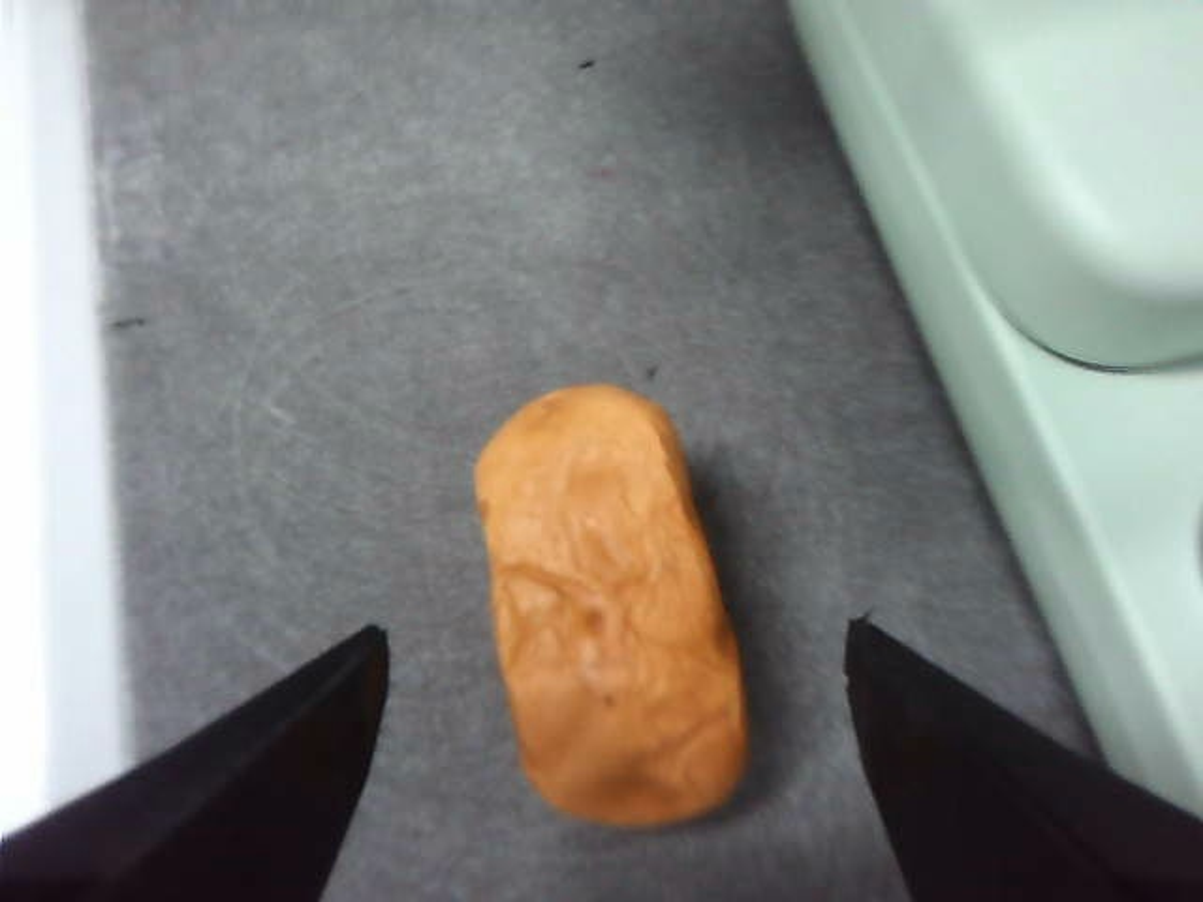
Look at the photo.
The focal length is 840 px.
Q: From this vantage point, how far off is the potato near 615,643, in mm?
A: ~160 mm
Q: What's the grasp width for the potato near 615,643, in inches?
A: ~1.7 in
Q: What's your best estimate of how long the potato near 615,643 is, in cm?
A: ~9.0 cm
